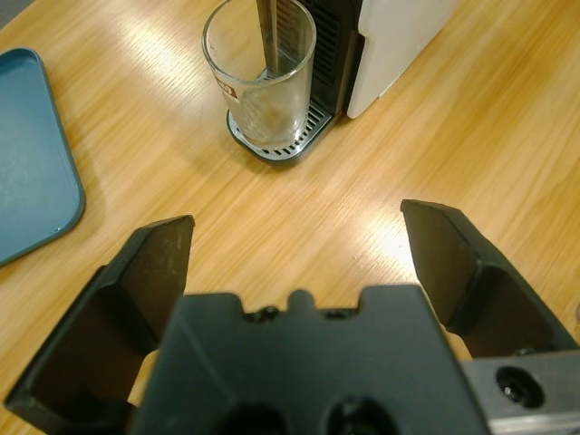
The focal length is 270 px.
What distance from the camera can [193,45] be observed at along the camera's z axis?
0.979 ft

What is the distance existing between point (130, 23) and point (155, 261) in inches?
14.36

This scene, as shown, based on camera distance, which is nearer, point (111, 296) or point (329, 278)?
point (111, 296)

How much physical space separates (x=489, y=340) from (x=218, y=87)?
0.314 metres

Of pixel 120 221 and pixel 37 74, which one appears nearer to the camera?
pixel 120 221

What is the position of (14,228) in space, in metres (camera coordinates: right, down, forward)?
(-0.272, -0.006, 0.253)

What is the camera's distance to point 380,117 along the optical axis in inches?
10.99

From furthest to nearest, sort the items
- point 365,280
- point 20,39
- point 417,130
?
point 20,39, point 417,130, point 365,280

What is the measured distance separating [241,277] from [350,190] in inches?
5.22

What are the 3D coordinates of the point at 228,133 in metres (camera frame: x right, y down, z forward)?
(-0.069, -0.104, 0.276)

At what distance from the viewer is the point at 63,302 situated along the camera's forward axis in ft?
0.790

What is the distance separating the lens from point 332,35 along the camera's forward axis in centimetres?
18.3

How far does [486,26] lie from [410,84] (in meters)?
0.128

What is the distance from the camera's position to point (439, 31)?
11.88 inches

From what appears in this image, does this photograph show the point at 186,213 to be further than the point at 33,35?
No

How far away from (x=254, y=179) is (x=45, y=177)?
0.208 metres

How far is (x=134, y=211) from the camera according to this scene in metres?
0.259

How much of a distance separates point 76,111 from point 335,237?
0.993ft

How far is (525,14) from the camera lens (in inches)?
12.16

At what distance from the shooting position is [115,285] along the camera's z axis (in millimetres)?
71

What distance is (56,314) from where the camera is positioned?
9.38 inches

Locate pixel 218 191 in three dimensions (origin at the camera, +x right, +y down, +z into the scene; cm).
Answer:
(-7.5, -4.2, 26.3)

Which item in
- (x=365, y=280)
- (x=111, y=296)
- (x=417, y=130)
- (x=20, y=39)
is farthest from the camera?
(x=20, y=39)
